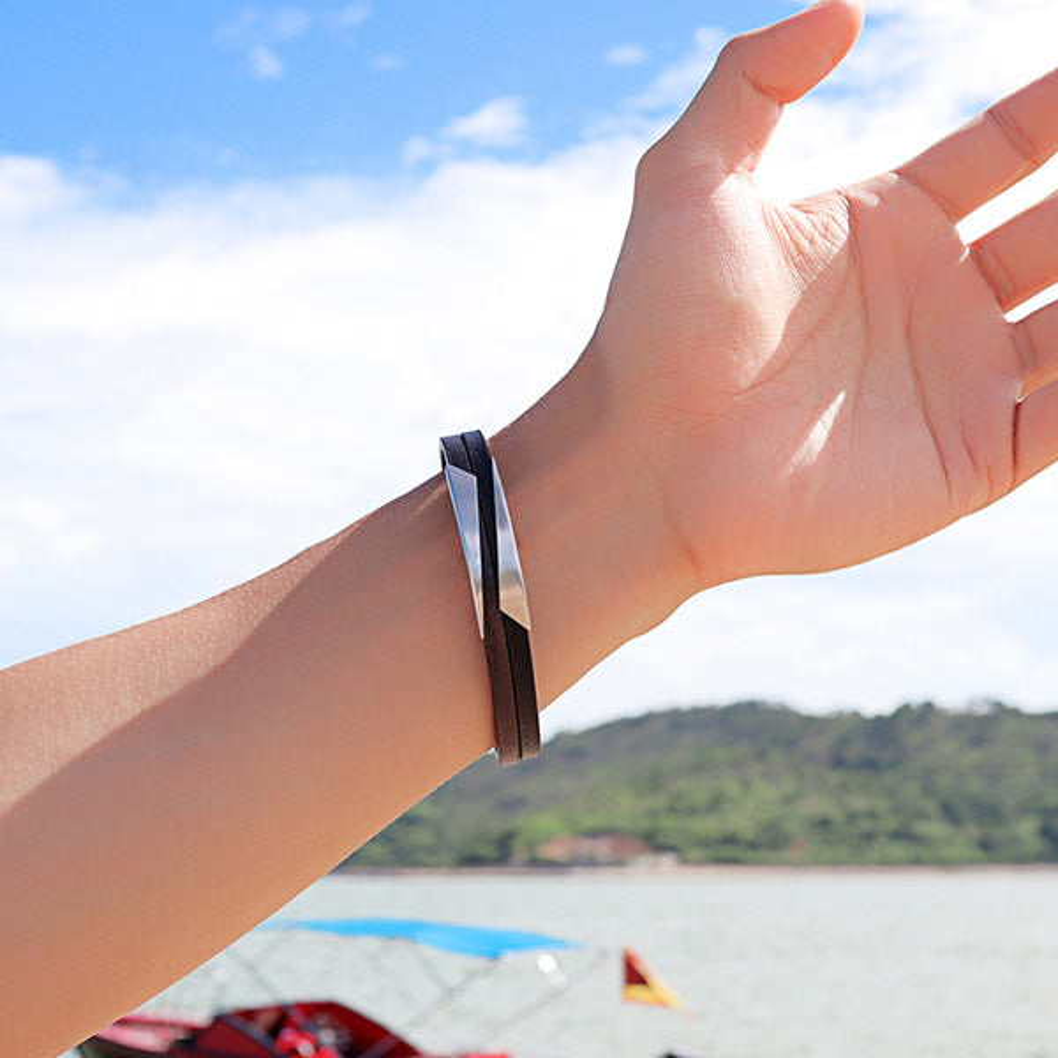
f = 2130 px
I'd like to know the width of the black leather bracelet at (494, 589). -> About 9 millimeters.
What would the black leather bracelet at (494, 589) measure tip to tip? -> About 65 millimeters.
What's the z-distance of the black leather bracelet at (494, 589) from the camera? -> About 419 millimeters.
